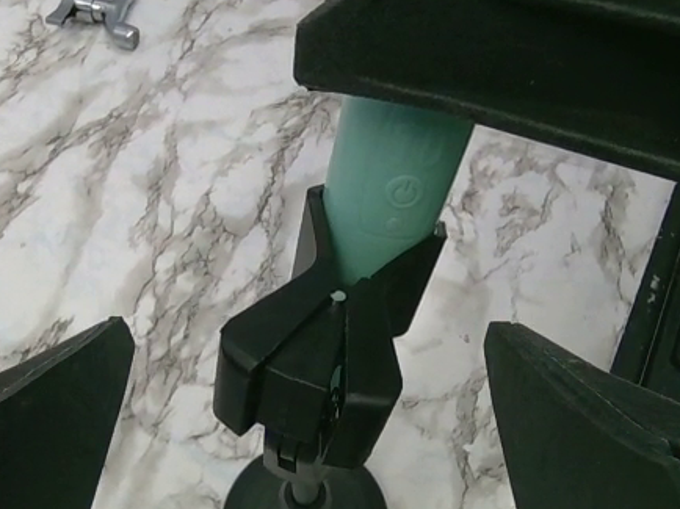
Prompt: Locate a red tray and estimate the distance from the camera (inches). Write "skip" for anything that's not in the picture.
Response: skip

